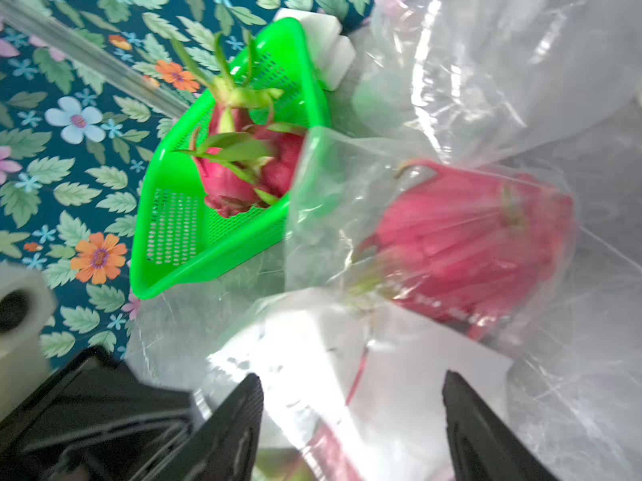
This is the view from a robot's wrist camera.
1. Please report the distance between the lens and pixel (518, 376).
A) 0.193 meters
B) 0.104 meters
A
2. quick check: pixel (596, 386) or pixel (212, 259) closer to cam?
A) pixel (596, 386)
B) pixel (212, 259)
A
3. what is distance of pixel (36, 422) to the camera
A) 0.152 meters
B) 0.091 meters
A
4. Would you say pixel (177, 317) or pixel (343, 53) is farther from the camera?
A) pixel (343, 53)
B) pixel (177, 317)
B
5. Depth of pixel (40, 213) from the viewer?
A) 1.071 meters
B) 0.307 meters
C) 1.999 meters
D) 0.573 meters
D
